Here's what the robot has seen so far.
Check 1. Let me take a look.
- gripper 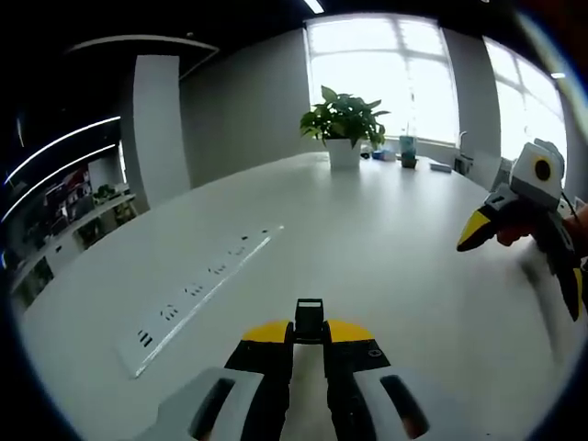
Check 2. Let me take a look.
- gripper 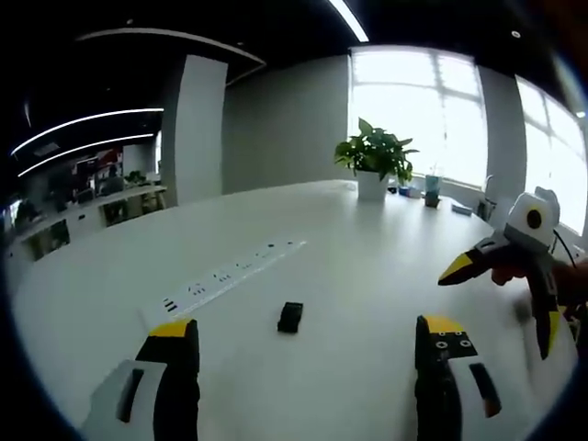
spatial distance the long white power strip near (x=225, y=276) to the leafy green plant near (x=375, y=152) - 0.72 meters
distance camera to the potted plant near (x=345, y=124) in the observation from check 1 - 0.63 meters
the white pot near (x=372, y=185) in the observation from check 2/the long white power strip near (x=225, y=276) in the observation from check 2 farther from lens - The white pot
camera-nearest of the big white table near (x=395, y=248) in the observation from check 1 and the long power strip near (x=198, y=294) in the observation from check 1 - The long power strip
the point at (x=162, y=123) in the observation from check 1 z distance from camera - 1.65 meters
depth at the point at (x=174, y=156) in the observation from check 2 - 1.86 meters
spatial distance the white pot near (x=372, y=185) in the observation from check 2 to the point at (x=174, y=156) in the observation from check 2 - 2.24 meters
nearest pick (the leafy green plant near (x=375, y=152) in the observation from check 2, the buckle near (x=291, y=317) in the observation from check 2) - The buckle
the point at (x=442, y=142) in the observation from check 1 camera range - 1.60 meters
